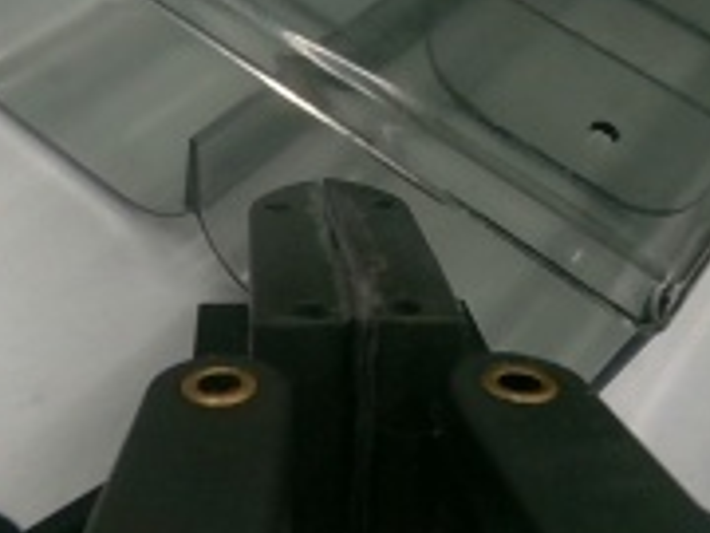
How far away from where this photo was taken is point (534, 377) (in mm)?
80

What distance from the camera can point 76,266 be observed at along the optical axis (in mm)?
131

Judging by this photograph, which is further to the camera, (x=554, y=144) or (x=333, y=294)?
(x=554, y=144)

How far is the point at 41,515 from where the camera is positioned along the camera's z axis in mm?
108

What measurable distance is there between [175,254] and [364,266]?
0.168ft

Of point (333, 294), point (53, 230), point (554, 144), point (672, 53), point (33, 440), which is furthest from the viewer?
point (672, 53)

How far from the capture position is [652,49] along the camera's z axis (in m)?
0.187

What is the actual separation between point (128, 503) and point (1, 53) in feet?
0.319

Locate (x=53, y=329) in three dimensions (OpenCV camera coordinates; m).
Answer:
(-0.045, 0.009, 0.124)

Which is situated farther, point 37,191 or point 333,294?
point 37,191

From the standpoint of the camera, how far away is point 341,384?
0.275 ft

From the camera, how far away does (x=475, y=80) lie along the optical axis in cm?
17.1

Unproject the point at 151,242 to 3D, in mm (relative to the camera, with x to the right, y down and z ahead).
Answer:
(-33, -4, 137)

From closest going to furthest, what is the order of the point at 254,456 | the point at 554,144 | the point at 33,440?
the point at 254,456
the point at 33,440
the point at 554,144

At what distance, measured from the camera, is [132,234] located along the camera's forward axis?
137 millimetres

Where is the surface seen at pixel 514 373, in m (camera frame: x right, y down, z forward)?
(0.014, 0.010, 0.080)

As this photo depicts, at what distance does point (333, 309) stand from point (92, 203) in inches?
2.72

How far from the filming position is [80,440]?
115 millimetres

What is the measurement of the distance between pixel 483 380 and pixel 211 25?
0.053 metres

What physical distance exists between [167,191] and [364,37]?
6.0cm

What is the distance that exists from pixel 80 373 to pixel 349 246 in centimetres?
4.8

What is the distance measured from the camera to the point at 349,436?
0.276ft

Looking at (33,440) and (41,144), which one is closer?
(33,440)
